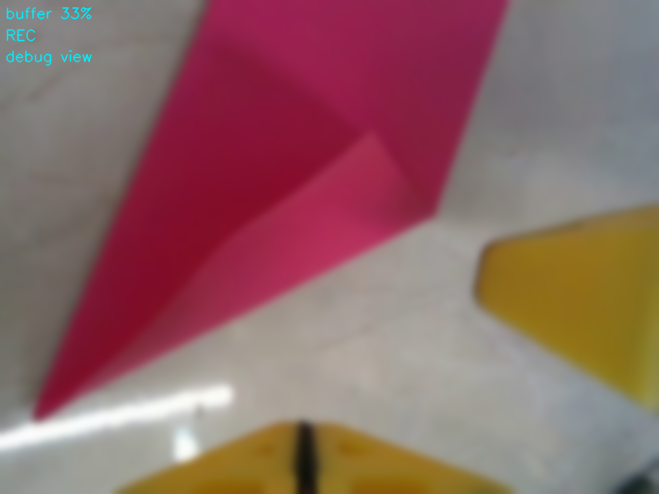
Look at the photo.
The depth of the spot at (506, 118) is 22.6 centimeters.
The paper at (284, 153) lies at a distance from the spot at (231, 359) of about 6.2 centimeters.
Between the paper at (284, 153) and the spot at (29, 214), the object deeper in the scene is the paper at (284, 153).
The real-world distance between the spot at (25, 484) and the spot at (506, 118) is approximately 22.4 centimeters.
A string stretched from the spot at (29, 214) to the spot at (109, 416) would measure 5.3 centimeters.
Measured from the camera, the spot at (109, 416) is 11.7 centimeters away.
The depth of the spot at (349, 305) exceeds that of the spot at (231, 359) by 3.1 centimeters.
